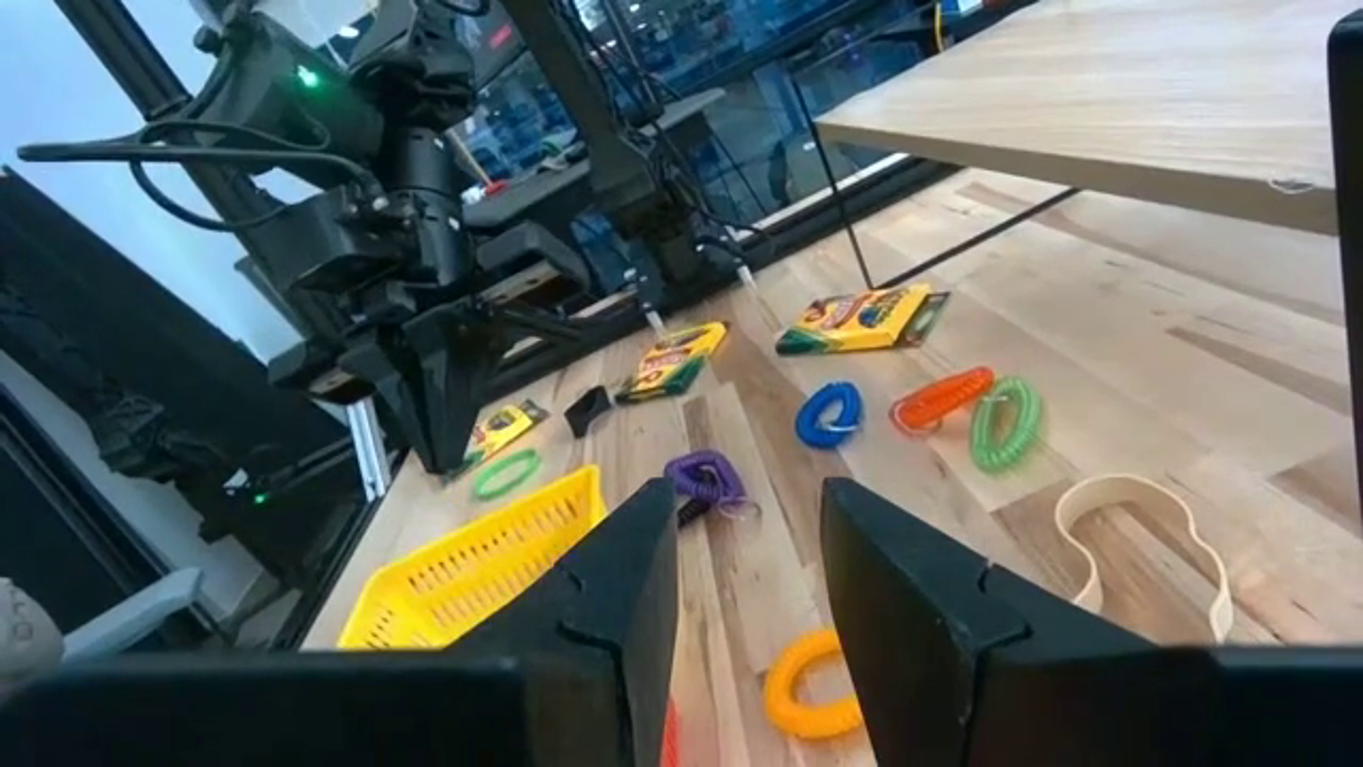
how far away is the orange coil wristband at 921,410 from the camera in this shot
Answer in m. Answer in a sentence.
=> The camera is separated from the orange coil wristband at 921,410 by 0.382 meters.
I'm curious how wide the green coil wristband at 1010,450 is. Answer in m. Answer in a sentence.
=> In reality, the green coil wristband at 1010,450 is 0.046 meters wide.
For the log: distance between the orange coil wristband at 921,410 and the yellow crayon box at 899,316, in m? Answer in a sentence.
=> The straight-line distance between the orange coil wristband at 921,410 and the yellow crayon box at 899,316 is 0.119 meters.
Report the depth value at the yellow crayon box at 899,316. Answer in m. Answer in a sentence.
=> The z-distance from the camera to the yellow crayon box at 899,316 is 0.481 meters.
